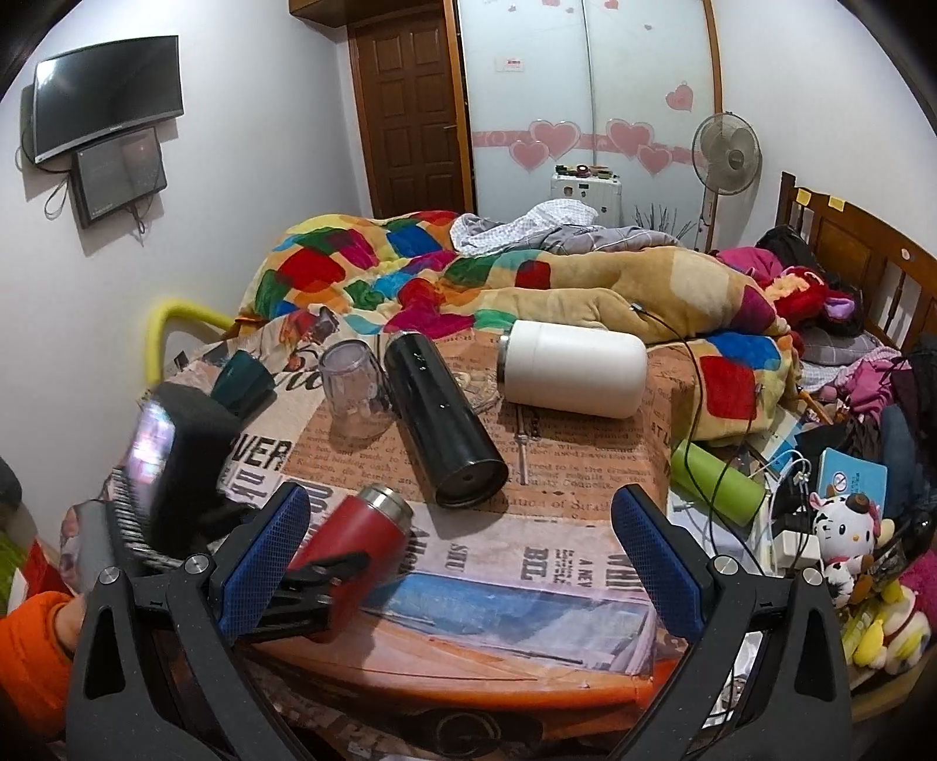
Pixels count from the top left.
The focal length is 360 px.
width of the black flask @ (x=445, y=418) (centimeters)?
My estimate is 6.0 centimeters.

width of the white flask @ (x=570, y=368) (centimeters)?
My estimate is 8.1 centimeters.

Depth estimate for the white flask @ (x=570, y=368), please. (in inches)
12.2 inches.

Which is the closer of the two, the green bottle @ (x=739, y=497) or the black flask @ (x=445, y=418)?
The black flask is closer to the camera.

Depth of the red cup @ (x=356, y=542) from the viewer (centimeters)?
Estimated at 21.9 centimeters.

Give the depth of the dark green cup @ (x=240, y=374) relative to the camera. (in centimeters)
The depth is 39.1 centimeters.

